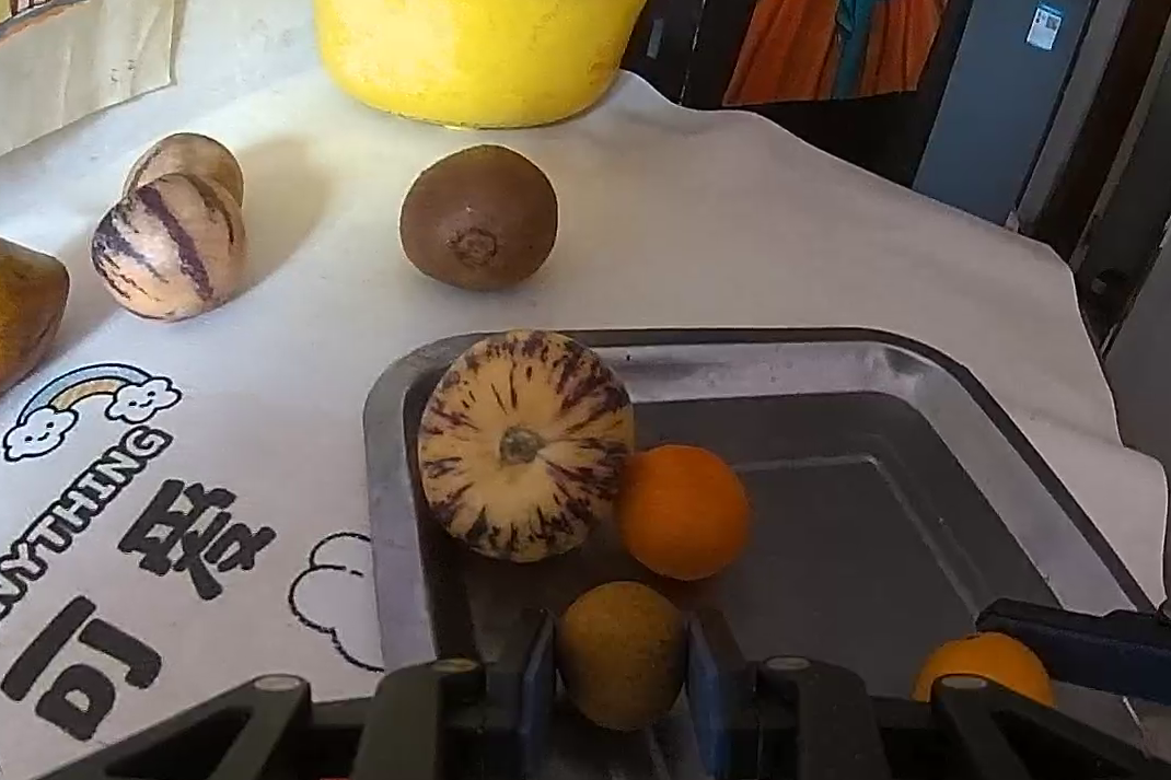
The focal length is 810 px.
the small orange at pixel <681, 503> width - 3.1 cm
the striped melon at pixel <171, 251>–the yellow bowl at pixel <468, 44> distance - 18.9 cm
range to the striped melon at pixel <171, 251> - 21.2 cm
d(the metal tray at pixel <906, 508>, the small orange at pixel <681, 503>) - 8.7 cm
